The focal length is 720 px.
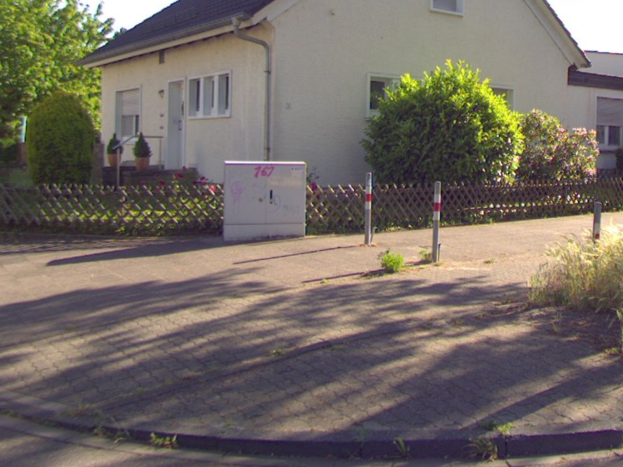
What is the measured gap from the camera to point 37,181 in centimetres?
1087

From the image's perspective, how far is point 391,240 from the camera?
9932 millimetres

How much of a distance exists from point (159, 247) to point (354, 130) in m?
5.84

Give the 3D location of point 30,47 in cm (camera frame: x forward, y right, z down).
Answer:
(2551, -954, -617)

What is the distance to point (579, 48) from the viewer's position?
57.5 ft

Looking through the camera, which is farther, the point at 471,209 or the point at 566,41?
the point at 566,41

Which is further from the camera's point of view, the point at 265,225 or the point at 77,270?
the point at 265,225

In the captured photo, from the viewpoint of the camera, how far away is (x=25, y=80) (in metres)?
24.3

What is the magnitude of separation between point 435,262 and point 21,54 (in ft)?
65.0

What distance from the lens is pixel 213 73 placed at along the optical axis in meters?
15.6

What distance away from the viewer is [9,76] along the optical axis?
23.9 metres

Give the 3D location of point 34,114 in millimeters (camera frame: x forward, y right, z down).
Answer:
(13115, -4781, -2038)

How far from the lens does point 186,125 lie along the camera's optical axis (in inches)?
659

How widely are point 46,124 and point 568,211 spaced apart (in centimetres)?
967

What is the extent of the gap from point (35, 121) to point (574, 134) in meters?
10.5

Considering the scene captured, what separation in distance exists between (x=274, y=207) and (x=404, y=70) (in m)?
5.86

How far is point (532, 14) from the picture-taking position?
54.5 feet

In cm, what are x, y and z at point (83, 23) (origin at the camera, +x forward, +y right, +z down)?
(2649, -815, -729)

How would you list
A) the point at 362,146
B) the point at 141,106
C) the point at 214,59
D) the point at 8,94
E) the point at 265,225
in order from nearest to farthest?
the point at 265,225 < the point at 362,146 < the point at 214,59 < the point at 141,106 < the point at 8,94

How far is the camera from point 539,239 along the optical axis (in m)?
10.1

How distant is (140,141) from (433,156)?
9686mm

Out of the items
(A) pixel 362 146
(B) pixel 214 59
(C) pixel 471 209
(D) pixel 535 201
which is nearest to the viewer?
(C) pixel 471 209

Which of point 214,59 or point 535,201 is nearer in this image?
point 535,201
